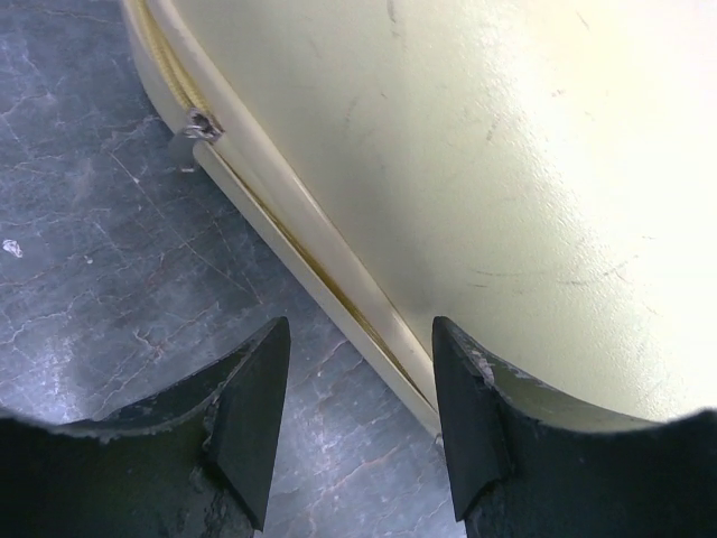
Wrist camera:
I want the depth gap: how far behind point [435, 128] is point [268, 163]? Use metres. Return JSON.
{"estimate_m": 0.03}
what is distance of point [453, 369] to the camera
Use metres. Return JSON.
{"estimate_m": 0.11}
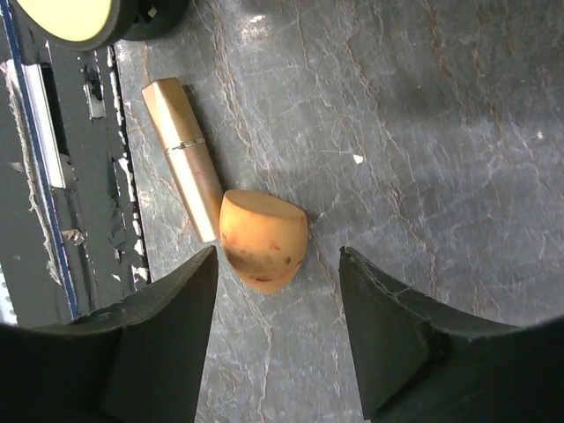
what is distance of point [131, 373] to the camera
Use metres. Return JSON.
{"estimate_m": 0.06}
